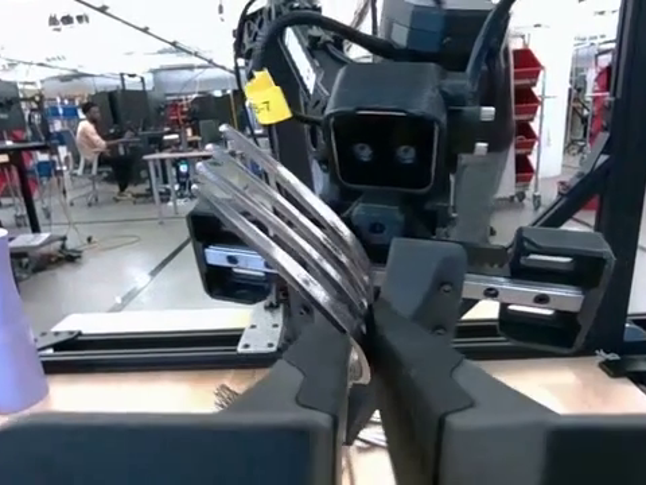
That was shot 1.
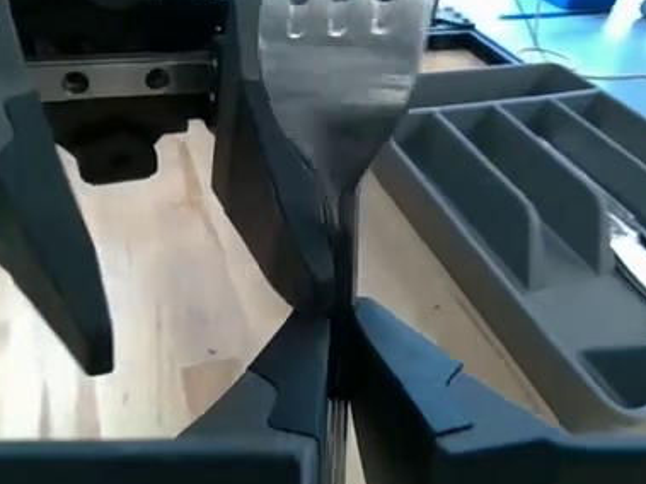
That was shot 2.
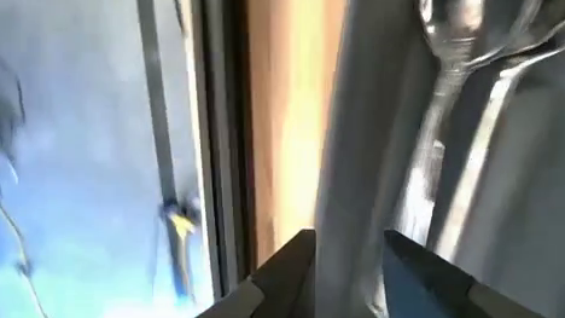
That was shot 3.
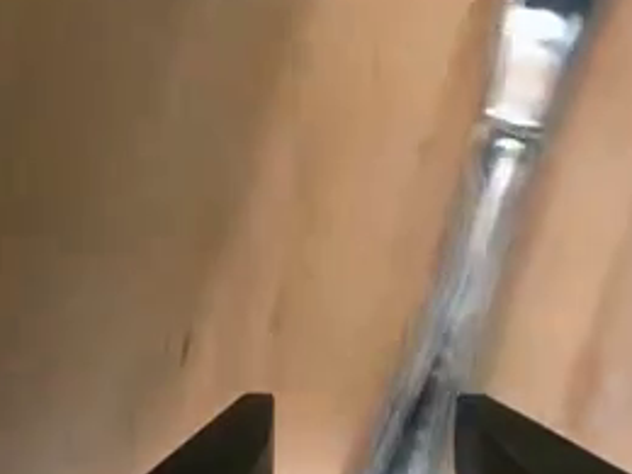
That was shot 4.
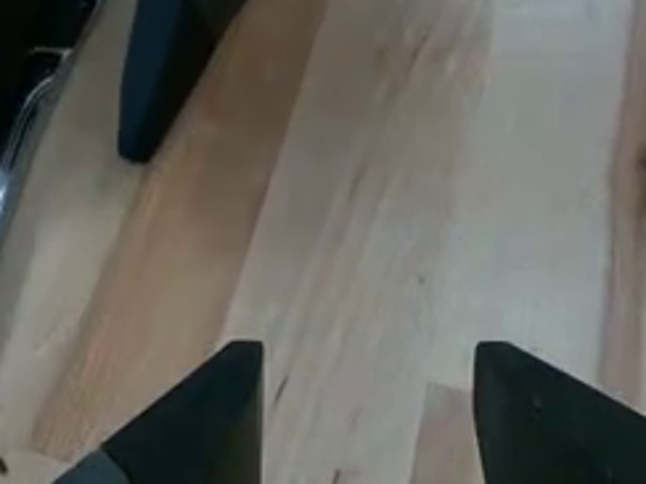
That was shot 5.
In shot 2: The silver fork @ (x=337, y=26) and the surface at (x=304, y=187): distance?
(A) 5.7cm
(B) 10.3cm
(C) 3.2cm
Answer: C
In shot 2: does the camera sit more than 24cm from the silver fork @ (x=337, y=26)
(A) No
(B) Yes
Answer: A
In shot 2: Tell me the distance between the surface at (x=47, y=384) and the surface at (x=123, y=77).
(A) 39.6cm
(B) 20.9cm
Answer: B
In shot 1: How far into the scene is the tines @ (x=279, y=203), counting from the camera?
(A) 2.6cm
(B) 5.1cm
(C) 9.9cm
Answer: C
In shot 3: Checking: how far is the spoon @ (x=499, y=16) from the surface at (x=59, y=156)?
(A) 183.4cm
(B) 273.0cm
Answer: A
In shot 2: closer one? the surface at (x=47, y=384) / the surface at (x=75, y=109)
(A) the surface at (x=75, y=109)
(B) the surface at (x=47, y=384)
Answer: A
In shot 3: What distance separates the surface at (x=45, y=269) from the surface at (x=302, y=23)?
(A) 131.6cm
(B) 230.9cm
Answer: B
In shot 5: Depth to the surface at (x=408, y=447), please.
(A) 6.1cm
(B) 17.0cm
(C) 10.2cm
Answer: B
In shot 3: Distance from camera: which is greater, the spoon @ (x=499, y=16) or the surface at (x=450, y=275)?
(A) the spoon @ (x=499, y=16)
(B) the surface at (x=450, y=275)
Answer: A
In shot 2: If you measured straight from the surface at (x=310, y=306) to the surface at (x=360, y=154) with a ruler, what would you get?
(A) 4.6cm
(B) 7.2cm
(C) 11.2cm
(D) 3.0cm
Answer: D
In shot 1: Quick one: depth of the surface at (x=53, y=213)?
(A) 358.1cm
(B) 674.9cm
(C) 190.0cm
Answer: A
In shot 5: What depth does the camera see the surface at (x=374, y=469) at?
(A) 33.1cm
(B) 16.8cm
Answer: B
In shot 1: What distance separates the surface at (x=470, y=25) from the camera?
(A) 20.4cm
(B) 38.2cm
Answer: A
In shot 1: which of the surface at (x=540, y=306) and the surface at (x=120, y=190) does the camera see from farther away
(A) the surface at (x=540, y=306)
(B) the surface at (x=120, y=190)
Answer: B
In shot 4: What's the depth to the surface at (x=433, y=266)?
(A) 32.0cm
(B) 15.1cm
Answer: B
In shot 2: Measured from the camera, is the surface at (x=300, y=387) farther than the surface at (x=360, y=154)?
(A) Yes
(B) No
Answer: B
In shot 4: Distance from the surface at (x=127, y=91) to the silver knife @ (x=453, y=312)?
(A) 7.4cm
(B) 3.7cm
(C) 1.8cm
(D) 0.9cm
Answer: A
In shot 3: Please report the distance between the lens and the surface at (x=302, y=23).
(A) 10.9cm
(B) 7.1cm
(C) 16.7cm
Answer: C
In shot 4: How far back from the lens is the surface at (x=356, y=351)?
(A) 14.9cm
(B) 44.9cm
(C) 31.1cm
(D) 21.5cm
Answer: A
